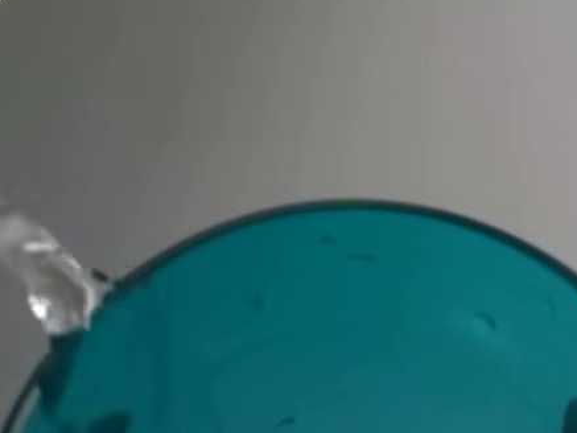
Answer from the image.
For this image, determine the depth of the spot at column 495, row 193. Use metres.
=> 0.353
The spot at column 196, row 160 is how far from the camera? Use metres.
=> 0.371
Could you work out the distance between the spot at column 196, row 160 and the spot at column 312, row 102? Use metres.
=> 0.060
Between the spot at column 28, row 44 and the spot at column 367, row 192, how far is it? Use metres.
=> 0.176
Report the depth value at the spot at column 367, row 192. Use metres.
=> 0.360
